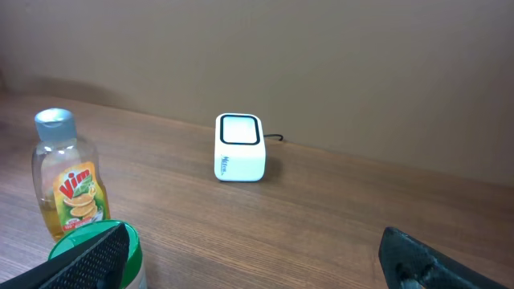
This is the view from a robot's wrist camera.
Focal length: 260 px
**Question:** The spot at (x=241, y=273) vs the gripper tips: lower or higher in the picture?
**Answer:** lower

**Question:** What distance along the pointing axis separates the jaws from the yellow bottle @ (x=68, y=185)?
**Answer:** 15.2 cm

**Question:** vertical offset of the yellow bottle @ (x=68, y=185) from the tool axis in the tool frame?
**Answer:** down by 7.9 cm

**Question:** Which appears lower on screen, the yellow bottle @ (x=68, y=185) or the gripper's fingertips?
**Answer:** the gripper's fingertips

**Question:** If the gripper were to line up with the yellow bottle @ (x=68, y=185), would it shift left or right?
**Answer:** left

